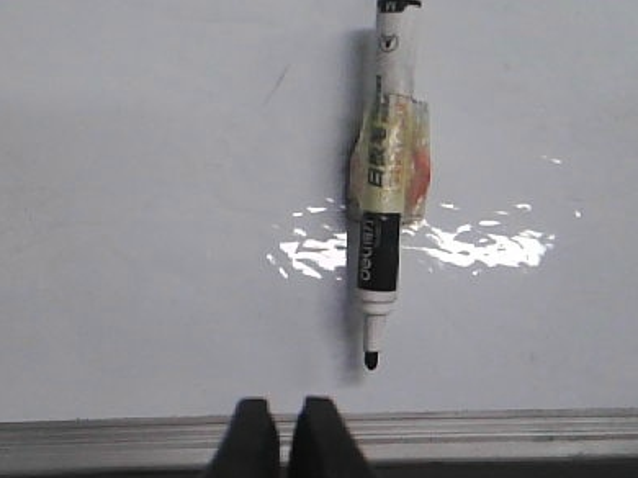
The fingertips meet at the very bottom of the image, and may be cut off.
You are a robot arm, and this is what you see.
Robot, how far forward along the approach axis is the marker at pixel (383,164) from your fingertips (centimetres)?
About 16.5 cm.

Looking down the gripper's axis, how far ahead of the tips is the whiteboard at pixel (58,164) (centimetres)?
Roughly 18.4 cm ahead of the tips.

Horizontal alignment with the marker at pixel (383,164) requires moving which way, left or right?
Easy: right.

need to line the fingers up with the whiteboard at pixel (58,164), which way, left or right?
Left, I think.

